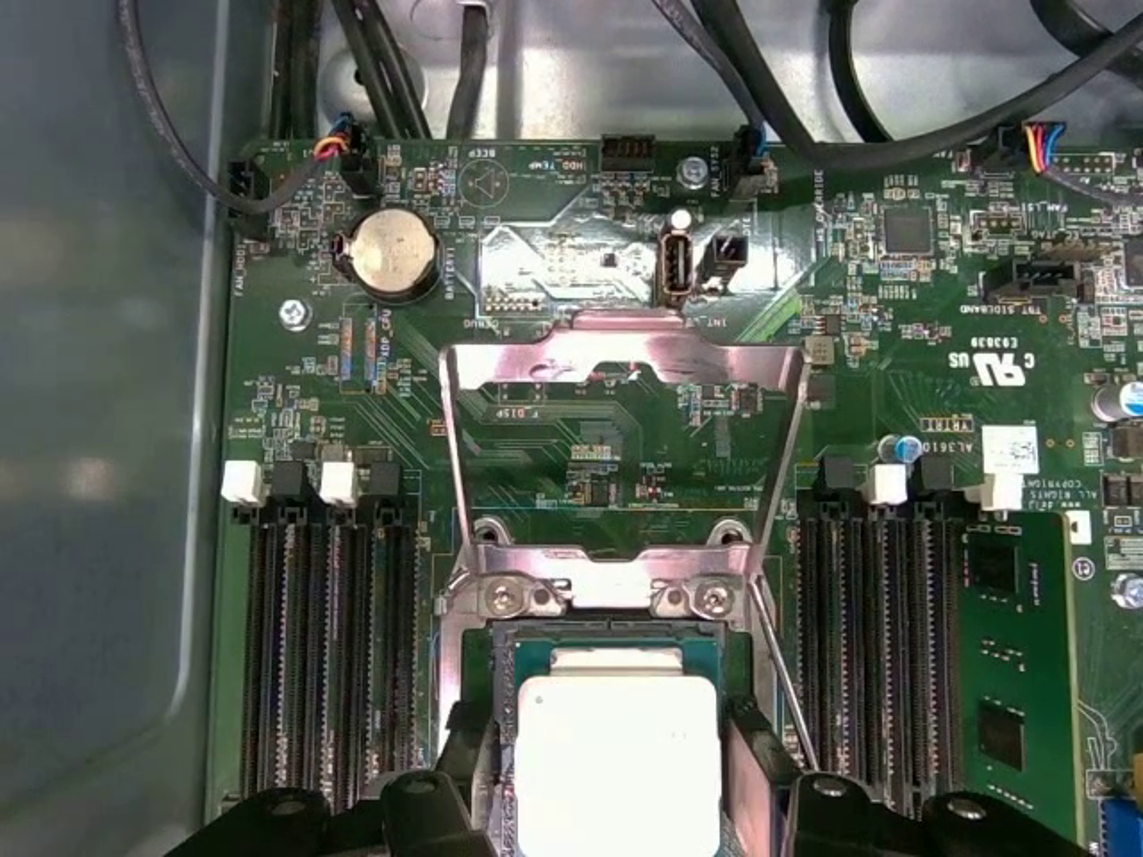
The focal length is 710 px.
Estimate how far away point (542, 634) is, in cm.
15.3
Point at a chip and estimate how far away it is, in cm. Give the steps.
Pixel: (906, 224)
Endpoints: (884, 231), (931, 231)
Size in the image = 931 - 884 = 47 px
True size ≈ 1.1 cm
Distance = focal length × true size / size in the image = 710 × 1.1 / 47 = 16.6 cm
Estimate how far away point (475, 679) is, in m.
0.154
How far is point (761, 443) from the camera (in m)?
0.165
